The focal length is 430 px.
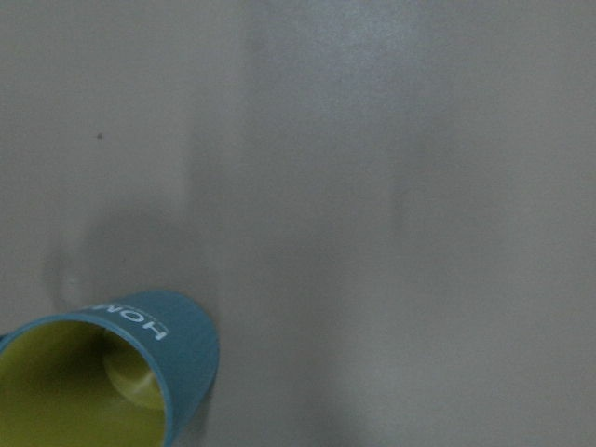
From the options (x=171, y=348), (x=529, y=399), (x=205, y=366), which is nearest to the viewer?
(x=171, y=348)

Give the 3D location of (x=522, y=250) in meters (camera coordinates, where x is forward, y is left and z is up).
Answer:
(0.257, -0.134, -0.017)

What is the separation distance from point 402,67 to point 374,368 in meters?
0.18

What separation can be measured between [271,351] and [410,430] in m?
0.10

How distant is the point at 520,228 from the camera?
257 mm

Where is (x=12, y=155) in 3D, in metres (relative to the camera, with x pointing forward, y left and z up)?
(0.277, 0.185, 0.043)

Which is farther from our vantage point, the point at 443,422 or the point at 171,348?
the point at 443,422

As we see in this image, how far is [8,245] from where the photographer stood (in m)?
0.28

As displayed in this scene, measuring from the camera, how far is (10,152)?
0.28m

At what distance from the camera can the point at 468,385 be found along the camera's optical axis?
259 mm

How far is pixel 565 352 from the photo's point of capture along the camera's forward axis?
255 millimetres

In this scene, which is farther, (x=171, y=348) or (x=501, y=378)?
(x=501, y=378)

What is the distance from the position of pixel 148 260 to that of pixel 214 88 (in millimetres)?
115

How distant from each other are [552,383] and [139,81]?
1.027ft

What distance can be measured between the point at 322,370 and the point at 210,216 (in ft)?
0.39

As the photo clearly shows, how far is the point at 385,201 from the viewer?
0.26 meters

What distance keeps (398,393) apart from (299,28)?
9.11 inches

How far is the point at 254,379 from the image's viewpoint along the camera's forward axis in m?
0.27

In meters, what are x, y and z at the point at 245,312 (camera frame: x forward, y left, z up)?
(0.267, 0.033, -0.056)

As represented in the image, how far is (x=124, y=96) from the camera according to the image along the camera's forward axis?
27.2 centimetres

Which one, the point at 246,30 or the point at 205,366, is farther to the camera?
the point at 246,30

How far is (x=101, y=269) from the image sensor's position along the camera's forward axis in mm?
273

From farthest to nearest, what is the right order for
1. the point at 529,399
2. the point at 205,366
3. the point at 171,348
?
the point at 529,399 → the point at 205,366 → the point at 171,348
